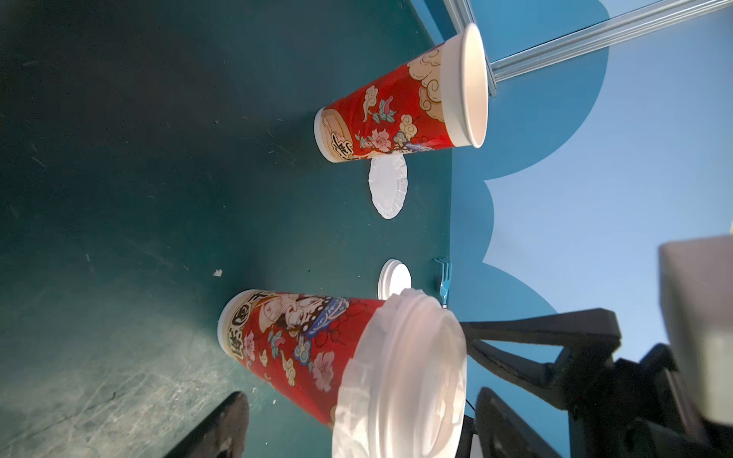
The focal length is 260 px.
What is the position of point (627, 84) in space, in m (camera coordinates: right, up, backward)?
(0.569, 0.327, -0.550)

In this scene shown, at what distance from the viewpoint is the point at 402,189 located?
1.514 ft

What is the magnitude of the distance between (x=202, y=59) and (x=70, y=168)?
116mm

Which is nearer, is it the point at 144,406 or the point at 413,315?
the point at 413,315

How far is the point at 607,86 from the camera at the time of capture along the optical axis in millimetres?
567

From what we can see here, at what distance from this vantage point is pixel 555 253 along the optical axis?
62.7cm

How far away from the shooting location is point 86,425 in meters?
0.156

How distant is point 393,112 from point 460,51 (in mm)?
64

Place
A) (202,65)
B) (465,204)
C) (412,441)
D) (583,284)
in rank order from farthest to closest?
(465,204)
(583,284)
(202,65)
(412,441)

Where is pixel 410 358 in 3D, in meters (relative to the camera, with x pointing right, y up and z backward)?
(0.021, -0.045, -0.110)

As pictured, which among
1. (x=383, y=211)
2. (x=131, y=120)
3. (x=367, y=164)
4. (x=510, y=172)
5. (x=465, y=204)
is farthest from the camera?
(x=465, y=204)

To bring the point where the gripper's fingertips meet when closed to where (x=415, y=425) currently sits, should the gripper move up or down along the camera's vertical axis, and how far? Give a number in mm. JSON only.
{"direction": "down", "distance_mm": 18}

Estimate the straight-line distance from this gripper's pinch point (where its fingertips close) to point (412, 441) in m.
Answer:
0.033

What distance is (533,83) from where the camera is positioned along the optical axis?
64.3cm

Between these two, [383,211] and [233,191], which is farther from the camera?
[383,211]

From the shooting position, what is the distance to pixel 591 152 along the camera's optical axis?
0.585m

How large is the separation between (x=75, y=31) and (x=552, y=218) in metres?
0.796

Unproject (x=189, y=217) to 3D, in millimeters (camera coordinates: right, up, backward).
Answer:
(-132, 21, -197)

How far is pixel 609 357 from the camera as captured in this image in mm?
125

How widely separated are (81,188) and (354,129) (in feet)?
0.676

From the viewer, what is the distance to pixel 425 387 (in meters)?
0.110

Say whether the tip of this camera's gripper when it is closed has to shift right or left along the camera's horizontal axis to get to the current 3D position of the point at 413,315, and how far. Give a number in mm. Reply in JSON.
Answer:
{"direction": "right", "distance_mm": 23}

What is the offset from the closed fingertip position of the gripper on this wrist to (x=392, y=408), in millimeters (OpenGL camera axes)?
(12, -11, -9)

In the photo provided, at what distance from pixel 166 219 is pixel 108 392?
110mm

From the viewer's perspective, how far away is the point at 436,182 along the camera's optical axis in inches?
24.25

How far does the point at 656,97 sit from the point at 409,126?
0.667 metres

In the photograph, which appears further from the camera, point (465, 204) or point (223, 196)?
point (465, 204)
